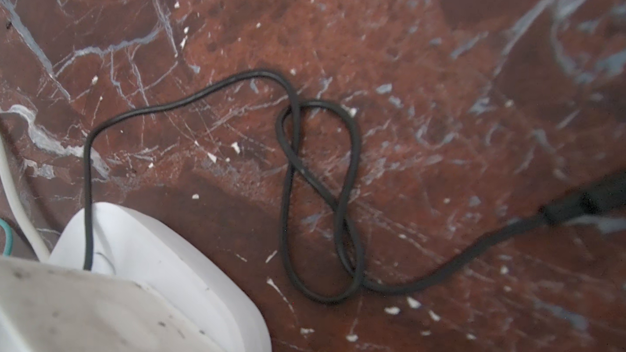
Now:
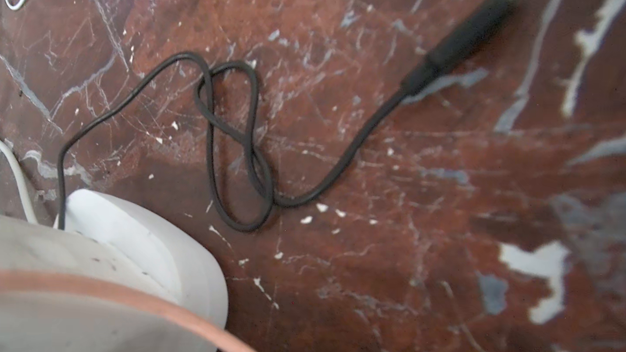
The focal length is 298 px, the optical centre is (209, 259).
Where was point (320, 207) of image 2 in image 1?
[412, 303]
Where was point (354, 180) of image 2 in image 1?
[457, 286]
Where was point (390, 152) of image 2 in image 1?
[504, 271]
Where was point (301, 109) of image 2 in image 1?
[405, 186]
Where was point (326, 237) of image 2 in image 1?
[413, 336]
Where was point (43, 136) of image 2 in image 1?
[40, 93]
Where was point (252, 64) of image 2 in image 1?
[350, 112]
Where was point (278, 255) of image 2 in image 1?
[352, 337]
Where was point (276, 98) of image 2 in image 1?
[376, 164]
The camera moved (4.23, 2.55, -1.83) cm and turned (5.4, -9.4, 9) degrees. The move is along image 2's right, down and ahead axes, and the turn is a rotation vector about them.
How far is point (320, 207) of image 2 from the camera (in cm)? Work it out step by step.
Same point in image 1: (412, 303)
Lens distortion: small
Without the rotation = (412, 303) rotated by (-5.4, 9.4, -9) degrees = (505, 299)
Disparity in x = 505 - 320 = 185 px
Pixels from centre = 505 - 209 = 296 px
Depth = (focal length * move right - pixels from centre * move ahead) / disparity = (298 * 4.23 - 296 * (-1.83)) / 185 = (1260.54 - (-541.68)) / 185 = 1802.22 / 185 = 9.7 cm
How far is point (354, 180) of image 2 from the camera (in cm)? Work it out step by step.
Same point in image 1: (457, 286)
Lens distortion: small
Without the rotation = (457, 286) rotated by (-5.4, 9.4, -9) degrees = (560, 271)
Disparity in x = 560 - 354 = 206 px
Pixels from centre = 560 - 209 = 351 px
Depth = (focal length * move right - pixels from centre * move ahead) / disparity = (298 * 4.23 - 351 * (-1.83)) / 206 = (1260.54 - (-642.33)) / 206 = 1902.87 / 206 = 9.2 cm
